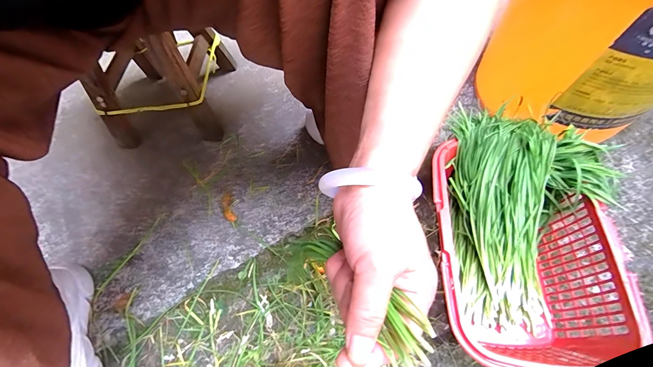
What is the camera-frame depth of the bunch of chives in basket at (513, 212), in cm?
42.3
